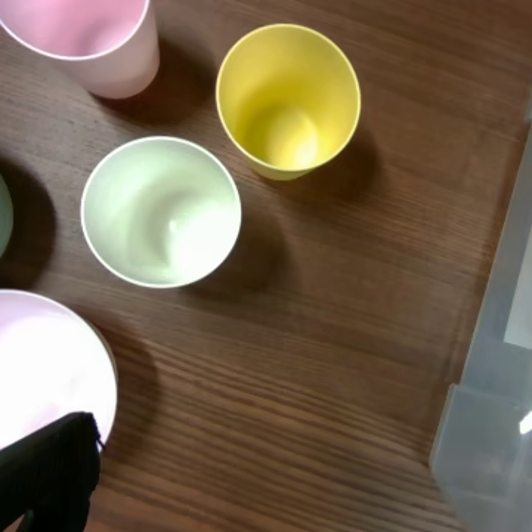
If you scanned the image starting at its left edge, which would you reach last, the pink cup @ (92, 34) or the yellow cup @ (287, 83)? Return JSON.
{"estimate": "the yellow cup"}
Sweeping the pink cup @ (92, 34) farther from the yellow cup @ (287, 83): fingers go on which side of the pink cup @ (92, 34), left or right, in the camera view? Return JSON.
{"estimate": "right"}
